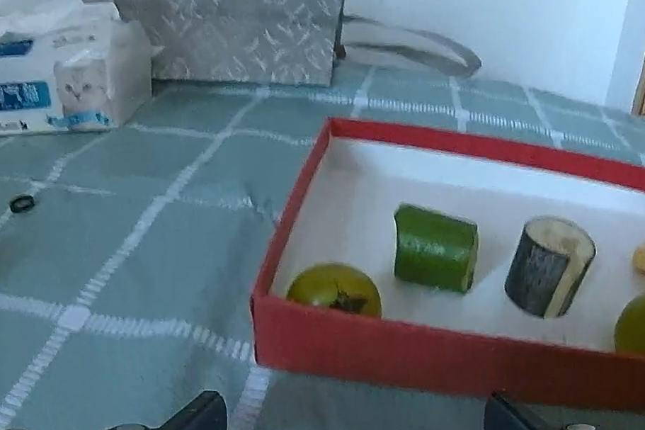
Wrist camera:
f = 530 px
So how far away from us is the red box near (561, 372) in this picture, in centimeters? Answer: 18 cm
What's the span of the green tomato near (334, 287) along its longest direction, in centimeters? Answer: 3 cm
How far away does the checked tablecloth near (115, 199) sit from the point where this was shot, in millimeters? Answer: 287 mm
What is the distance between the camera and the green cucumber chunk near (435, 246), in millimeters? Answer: 226 mm
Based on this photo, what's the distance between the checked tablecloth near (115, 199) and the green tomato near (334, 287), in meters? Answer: 0.18 m
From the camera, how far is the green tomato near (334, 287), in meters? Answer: 0.18 m
